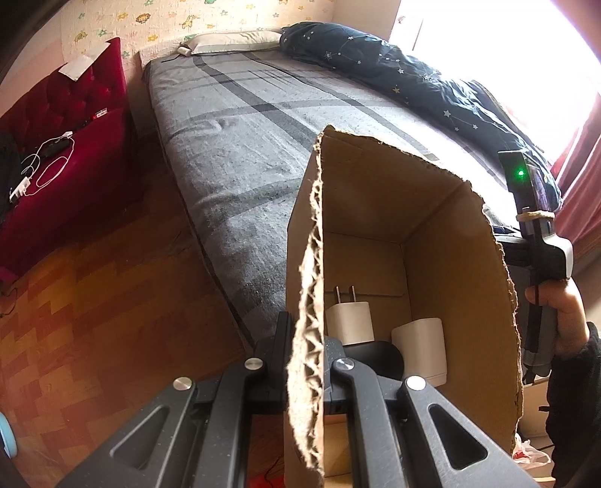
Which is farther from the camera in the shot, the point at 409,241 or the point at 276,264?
the point at 276,264

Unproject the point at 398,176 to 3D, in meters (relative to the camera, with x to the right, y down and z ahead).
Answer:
(0.068, -0.056, 0.136)

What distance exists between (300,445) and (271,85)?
2.719 feet

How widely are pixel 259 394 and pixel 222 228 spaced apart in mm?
238

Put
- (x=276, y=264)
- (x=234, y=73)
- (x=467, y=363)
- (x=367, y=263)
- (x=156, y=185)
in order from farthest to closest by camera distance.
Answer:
(x=156, y=185) → (x=234, y=73) → (x=276, y=264) → (x=367, y=263) → (x=467, y=363)

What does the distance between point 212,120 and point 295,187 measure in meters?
0.288

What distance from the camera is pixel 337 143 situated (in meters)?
0.118

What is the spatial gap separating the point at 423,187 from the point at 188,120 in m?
0.506

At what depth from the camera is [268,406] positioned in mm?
66

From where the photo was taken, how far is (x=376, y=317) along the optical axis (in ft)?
0.570

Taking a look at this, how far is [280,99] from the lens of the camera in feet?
1.710

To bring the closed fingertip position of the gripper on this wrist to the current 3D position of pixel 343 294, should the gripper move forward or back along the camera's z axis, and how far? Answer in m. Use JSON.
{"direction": "forward", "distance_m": 0.046}

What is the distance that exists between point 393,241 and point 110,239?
46.37 inches

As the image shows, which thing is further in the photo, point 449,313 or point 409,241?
point 409,241

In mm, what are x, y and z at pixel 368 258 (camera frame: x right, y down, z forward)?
(62, -1, 192)

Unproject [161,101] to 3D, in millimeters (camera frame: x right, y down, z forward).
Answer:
(-418, -492, 498)

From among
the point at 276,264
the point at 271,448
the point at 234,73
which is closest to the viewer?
the point at 276,264

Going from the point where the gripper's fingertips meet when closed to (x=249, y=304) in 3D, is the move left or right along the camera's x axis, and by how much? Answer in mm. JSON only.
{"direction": "left", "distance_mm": 49}

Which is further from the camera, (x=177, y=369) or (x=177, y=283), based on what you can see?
(x=177, y=283)

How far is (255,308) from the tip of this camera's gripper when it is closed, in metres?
0.115

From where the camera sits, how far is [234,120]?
41.5 cm

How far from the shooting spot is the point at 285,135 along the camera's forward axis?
1.320 ft

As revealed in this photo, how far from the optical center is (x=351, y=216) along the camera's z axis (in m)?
0.176

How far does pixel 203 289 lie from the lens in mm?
818

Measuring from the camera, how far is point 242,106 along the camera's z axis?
18.40 inches

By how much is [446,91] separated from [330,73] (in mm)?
523

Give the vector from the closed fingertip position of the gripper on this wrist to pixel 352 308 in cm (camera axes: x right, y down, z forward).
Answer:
(3.8, -0.2, 2.3)
